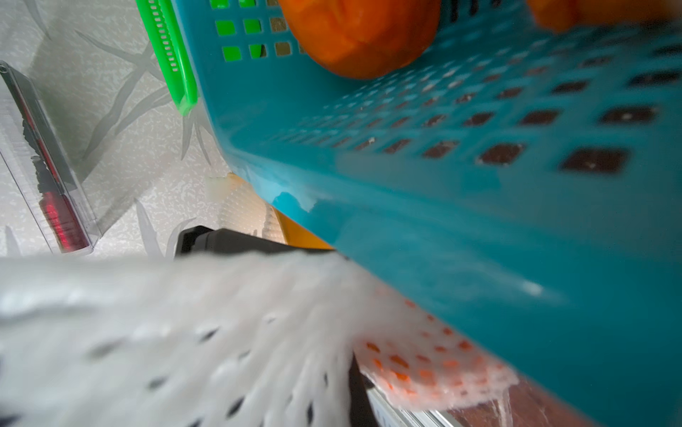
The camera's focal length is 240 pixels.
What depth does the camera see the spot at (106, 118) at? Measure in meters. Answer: Approx. 0.569m.
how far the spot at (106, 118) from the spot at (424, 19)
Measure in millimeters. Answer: Approx. 759mm.
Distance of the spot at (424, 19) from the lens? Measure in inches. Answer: Approx. 3.8in.
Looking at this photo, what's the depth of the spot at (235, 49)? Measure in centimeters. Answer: Approx. 12.6cm.
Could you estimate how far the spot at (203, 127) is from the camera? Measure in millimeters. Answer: Approx. 677mm.
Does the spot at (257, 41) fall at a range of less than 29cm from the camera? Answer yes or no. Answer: Yes.
